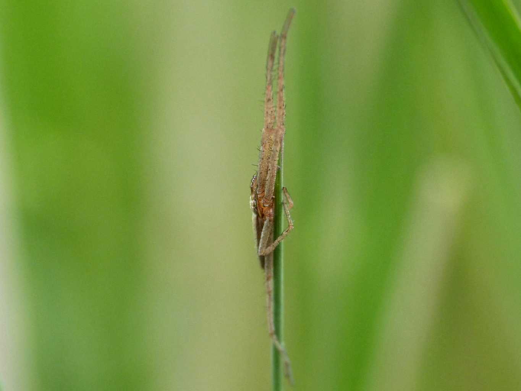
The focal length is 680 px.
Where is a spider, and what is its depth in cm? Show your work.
Position in the image: (267, 180)
Opposite edges: (291, 11), (291, 383)
Span in the image = 383 - 11 = 372 px
Physical span ≈ 3.0 cm
Depth = focal length * physical span / span in the image = 680 * 3.0 / 372 = 5.5 cm
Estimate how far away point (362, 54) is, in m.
0.05
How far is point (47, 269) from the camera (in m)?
0.06
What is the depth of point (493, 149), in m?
0.05
